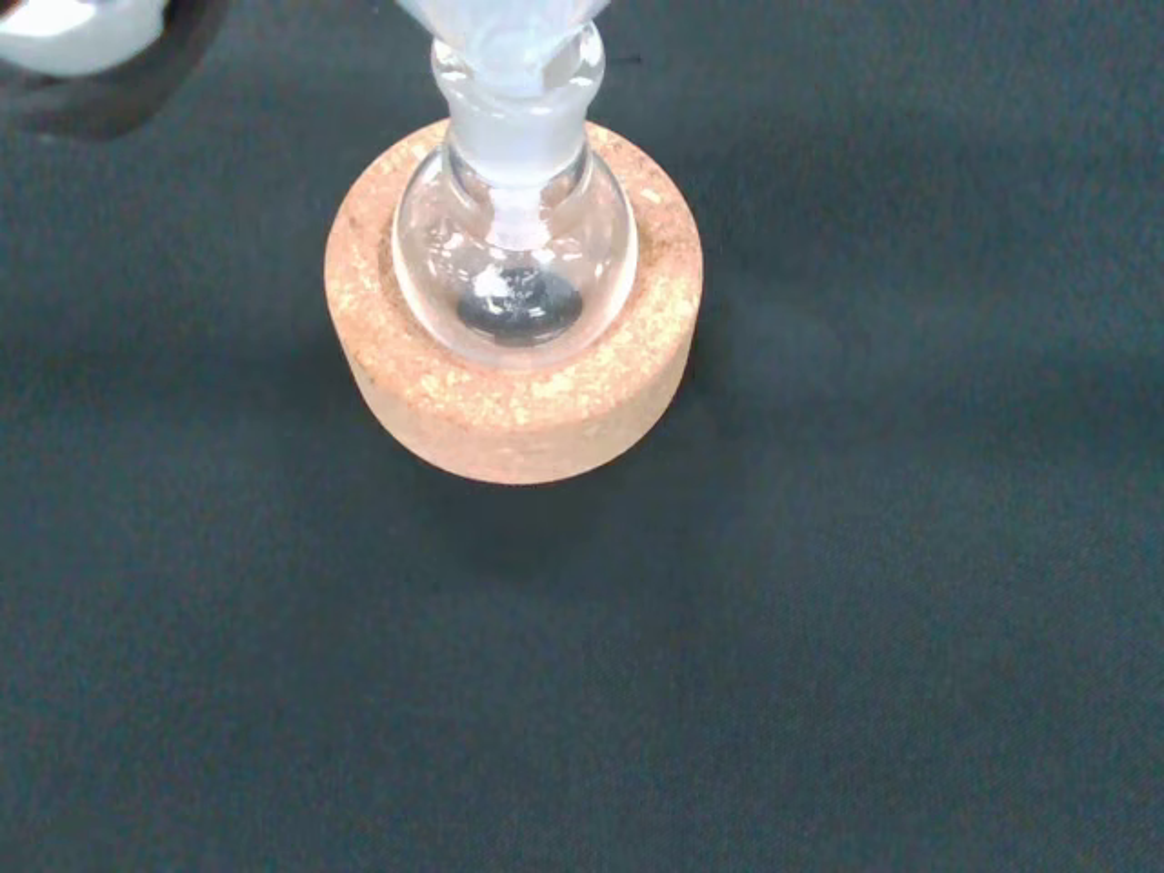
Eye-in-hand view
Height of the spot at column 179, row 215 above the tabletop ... 0.0 inches
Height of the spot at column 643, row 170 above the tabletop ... 1.1 inches
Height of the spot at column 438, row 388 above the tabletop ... 1.1 inches
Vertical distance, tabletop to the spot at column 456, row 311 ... 1.4 inches
